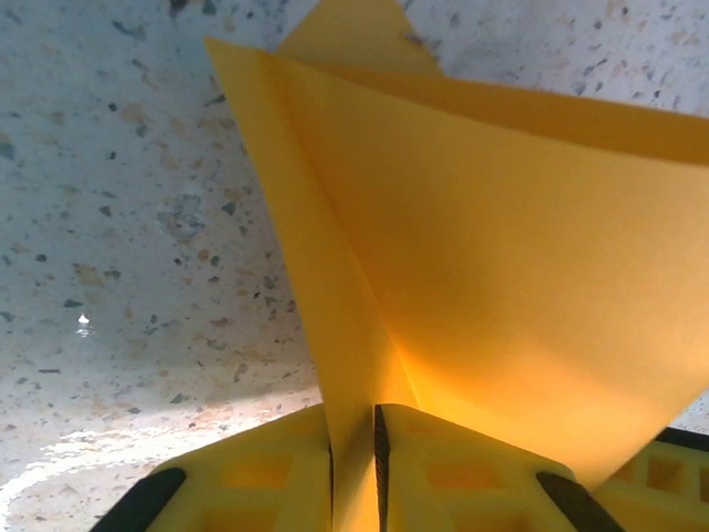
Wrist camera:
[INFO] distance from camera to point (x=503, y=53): 0.079 m.
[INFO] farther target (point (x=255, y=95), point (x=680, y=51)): Point (x=680, y=51).
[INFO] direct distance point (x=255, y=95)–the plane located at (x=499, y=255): 0.052 m.
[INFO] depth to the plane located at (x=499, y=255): 0.082 m.
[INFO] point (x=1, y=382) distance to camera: 0.077 m.
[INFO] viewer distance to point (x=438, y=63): 0.076 m.
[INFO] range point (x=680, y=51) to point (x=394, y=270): 0.078 m.
